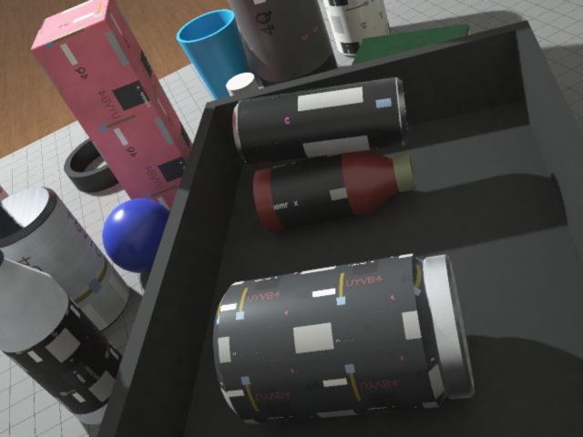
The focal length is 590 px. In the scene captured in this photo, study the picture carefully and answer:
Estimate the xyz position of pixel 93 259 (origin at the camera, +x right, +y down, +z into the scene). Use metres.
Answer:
(-0.161, 0.033, 0.479)

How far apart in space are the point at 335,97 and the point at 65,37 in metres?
0.224

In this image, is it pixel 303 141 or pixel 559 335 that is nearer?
pixel 559 335

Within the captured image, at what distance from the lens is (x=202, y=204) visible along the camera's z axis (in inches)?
19.66

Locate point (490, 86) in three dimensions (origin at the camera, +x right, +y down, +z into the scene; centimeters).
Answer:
(18.0, -11.9, 53.3)

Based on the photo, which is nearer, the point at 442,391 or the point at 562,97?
the point at 442,391

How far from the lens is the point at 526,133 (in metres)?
0.507

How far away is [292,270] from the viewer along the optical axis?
18.86 inches

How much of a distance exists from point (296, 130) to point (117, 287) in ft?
0.671

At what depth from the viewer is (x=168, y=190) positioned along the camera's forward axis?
0.584m

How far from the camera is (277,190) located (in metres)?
0.481

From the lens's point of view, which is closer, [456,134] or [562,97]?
[562,97]

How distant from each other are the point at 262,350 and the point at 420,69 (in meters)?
0.315

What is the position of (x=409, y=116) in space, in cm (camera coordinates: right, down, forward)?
(11.2, -9.7, 56.1)

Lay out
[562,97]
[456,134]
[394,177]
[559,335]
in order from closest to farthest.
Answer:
1. [559,335]
2. [562,97]
3. [394,177]
4. [456,134]

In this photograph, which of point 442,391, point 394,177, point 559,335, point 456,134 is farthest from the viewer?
point 456,134

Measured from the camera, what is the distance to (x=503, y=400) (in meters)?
0.347

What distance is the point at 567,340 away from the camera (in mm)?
360

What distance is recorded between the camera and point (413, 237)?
463mm

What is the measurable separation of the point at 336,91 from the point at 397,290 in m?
0.194

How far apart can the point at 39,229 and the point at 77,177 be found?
244 millimetres

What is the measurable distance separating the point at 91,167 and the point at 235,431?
0.440 meters

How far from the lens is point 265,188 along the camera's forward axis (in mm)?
485
